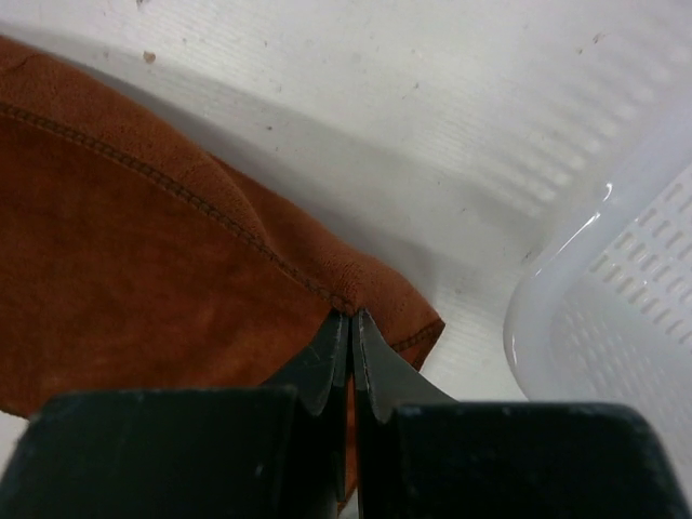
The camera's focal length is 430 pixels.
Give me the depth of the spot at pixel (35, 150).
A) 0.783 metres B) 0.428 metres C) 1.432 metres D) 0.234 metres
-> D)
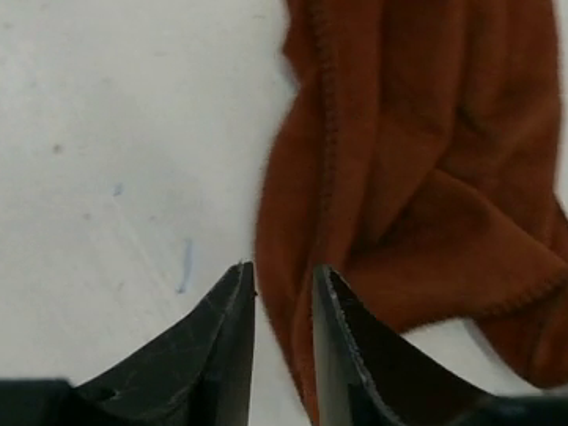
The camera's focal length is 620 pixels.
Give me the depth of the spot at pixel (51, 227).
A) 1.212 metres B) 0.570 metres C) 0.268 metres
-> C)
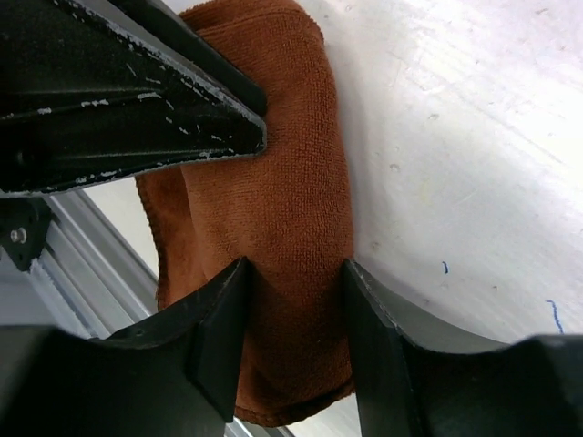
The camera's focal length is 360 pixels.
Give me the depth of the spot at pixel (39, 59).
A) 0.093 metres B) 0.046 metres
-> A)
